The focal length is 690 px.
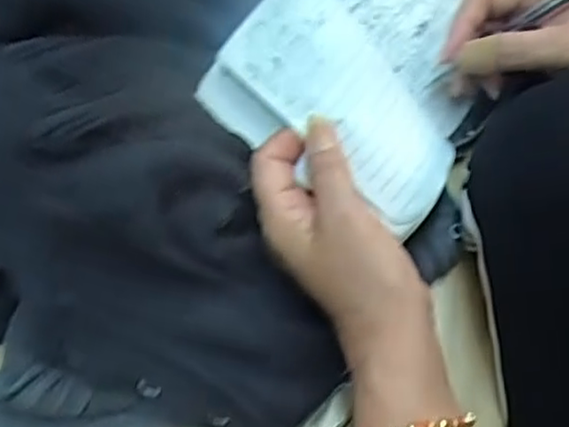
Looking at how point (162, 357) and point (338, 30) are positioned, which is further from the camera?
point (338, 30)

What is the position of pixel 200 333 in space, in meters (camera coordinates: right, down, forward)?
(-0.038, 0.055, 0.330)

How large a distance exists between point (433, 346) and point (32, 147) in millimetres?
197

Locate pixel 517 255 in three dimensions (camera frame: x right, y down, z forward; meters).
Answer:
(0.140, 0.026, 0.407)

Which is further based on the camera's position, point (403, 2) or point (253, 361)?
point (403, 2)

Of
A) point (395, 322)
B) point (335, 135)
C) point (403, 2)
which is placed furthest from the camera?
point (403, 2)

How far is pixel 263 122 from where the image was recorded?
35.9cm

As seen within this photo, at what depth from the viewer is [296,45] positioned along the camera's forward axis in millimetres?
352

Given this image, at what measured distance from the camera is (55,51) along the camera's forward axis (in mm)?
319

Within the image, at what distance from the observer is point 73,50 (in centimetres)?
32.2

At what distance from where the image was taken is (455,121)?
416 millimetres

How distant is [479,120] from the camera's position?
41.7 centimetres

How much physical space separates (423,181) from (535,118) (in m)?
0.070

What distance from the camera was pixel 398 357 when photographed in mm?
304

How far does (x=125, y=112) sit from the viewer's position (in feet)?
1.064

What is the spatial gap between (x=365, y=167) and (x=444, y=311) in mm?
104

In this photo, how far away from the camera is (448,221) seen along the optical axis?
0.401 m

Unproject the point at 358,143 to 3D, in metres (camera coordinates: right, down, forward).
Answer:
(0.039, -0.037, 0.359)

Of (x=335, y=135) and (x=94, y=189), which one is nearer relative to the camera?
(x=94, y=189)

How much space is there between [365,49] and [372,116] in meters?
0.043

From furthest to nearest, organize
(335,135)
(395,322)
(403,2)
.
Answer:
1. (403,2)
2. (335,135)
3. (395,322)

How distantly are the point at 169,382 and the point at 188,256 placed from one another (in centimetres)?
5.9

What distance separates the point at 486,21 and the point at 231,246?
0.195 metres
